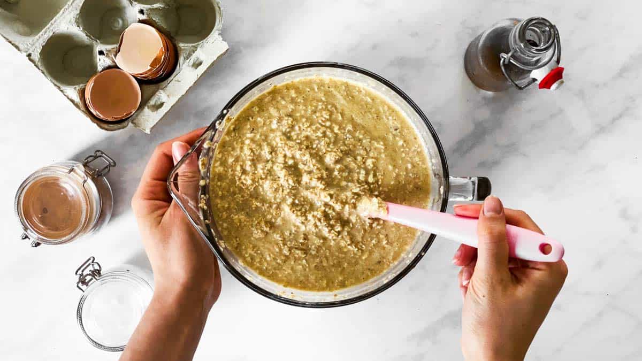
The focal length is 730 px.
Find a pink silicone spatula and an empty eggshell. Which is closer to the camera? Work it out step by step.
Pink silicone spatula: at (468, 232), depth ~ 49.8 cm
Empty eggshell: at (112, 95), depth ~ 59.4 cm
Compare the depths: 49.8 < 59.4
Closer to the camera: pink silicone spatula
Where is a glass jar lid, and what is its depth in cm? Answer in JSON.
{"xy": [111, 303], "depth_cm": 63.4}
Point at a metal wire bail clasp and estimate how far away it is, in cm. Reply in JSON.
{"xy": [530, 47], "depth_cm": 55.3}
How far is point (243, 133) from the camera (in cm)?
54.9
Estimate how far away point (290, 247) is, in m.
0.540
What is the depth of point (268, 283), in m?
0.551
